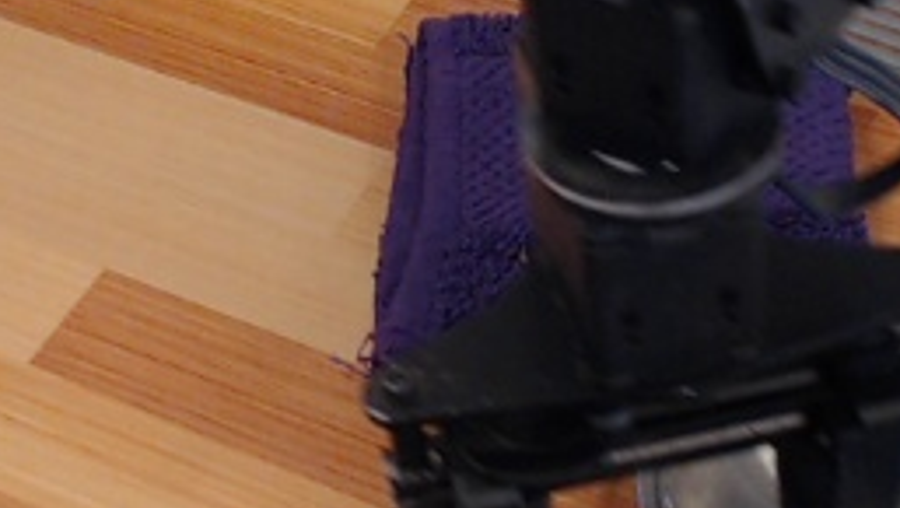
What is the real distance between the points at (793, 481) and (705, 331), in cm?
7.2
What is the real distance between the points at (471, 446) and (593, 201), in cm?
6.1
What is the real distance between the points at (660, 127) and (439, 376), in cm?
6.8
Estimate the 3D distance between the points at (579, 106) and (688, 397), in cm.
5.8
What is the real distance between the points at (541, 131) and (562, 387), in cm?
4.8
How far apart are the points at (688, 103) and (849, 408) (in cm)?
8.4
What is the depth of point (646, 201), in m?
0.310
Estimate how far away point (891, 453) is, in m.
0.359
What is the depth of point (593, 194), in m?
0.312
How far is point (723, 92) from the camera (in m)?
0.306
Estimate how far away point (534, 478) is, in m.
0.355
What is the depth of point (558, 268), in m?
0.354
